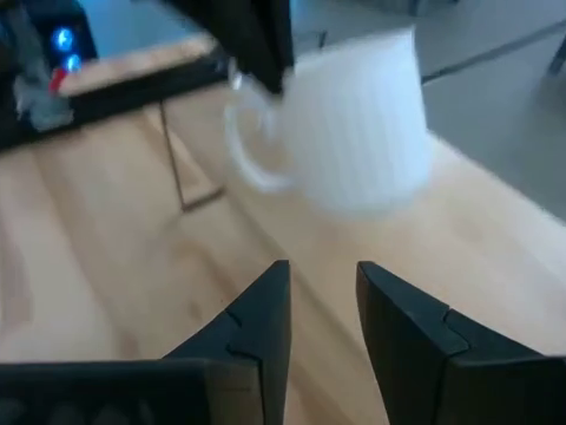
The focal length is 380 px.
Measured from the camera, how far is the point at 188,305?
0.397m

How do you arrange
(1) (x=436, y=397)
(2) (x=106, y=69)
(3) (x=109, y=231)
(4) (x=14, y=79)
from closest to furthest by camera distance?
1. (1) (x=436, y=397)
2. (3) (x=109, y=231)
3. (4) (x=14, y=79)
4. (2) (x=106, y=69)

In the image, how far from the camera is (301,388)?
34.5cm

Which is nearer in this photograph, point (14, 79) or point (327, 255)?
point (327, 255)

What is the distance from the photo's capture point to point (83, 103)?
0.600 metres

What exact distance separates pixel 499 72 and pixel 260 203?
8.222ft

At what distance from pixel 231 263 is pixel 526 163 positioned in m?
1.903

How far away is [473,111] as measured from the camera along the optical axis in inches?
82.89

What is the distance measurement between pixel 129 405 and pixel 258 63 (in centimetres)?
16.8

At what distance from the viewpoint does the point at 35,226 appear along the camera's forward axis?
45.9 centimetres

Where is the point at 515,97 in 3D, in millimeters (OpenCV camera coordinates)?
(1373, -677, 2198)

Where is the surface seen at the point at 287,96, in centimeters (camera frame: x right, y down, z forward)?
(0.2, -5.8, 19.3)

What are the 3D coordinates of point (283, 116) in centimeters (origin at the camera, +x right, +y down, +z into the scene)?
(0.0, -5.1, 20.3)

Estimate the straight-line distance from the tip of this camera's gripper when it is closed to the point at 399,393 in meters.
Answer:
0.036

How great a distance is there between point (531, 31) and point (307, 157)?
3.403 m

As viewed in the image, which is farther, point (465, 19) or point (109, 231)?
point (465, 19)

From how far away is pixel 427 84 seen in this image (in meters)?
2.272

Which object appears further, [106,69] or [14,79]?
[106,69]

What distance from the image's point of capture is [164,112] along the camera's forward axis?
0.617 meters

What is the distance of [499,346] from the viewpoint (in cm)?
6.2

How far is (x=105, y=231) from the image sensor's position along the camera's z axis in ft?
1.495

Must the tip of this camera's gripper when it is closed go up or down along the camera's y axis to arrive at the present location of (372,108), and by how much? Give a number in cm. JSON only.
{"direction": "up", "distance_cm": 6.8}

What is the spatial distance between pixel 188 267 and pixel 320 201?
0.250 meters

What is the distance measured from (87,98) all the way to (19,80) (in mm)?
91

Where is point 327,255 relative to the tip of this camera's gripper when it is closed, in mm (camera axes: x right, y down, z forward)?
(37, 31, 335)

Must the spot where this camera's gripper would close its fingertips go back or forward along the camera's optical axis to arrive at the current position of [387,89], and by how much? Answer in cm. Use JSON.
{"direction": "forward", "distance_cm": 6.8}

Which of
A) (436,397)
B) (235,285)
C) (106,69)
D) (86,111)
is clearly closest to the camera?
(436,397)
